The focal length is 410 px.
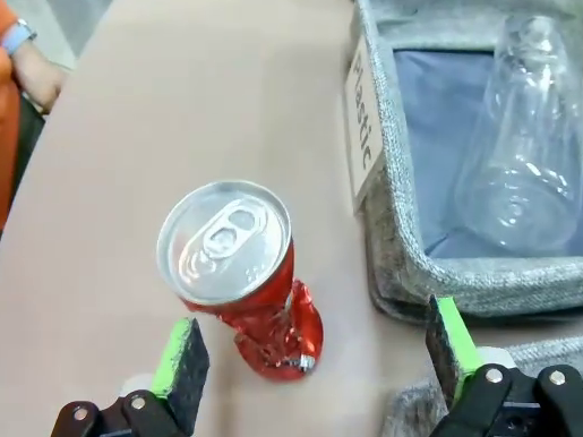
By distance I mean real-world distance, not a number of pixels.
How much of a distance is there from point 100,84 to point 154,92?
0.241ft

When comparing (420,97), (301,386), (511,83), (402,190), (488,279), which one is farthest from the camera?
(420,97)

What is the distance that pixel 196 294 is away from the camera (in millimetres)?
139

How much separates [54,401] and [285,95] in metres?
0.305

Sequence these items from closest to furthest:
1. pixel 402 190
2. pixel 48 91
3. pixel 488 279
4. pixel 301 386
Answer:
pixel 488 279 < pixel 402 190 < pixel 301 386 < pixel 48 91

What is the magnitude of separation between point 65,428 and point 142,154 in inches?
10.81

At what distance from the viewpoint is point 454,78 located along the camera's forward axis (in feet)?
1.106

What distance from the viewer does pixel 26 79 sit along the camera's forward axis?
1.254ft

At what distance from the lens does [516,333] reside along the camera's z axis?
23.5 centimetres

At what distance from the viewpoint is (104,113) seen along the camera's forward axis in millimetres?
356

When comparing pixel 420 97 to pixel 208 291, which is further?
pixel 420 97

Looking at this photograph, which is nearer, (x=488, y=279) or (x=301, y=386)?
(x=488, y=279)

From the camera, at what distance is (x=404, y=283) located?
20.4cm

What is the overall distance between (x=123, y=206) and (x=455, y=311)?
259 mm

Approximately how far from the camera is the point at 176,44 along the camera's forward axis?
15.64 inches

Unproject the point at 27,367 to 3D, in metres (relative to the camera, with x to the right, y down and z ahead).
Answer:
(-0.193, 0.109, 0.243)

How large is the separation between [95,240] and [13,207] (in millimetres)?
109

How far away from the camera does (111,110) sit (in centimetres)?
35.7

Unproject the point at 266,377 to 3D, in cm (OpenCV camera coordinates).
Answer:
(-1.5, 9.5, 23.4)

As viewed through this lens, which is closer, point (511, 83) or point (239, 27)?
point (511, 83)

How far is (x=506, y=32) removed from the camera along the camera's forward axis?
1.015 feet

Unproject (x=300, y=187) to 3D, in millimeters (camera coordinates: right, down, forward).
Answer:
(7, -23, 301)

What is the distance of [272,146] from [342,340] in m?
0.159
